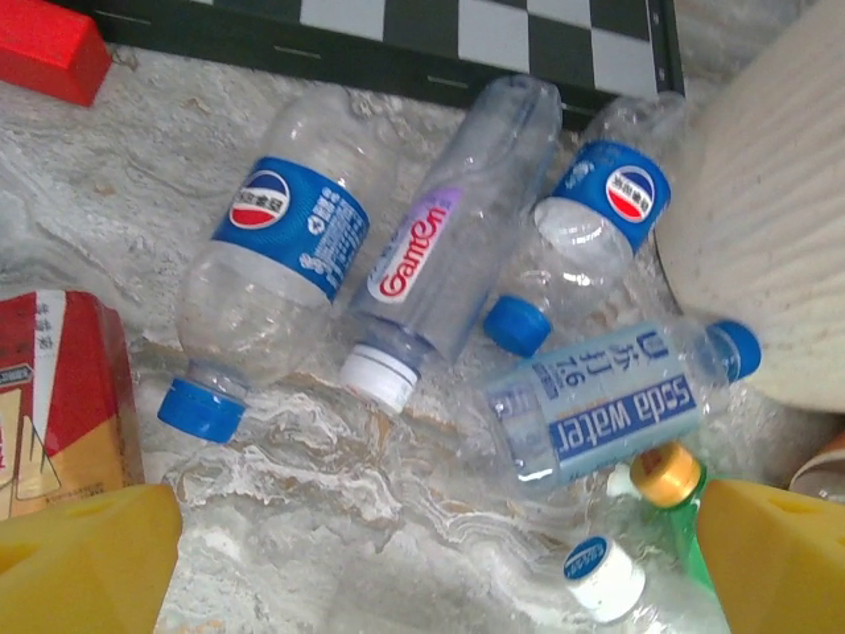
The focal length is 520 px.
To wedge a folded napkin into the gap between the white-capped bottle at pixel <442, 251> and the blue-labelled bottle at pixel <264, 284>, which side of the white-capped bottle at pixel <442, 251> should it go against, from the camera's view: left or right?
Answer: Left
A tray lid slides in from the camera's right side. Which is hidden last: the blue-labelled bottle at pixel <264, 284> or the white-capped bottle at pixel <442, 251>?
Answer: The blue-labelled bottle
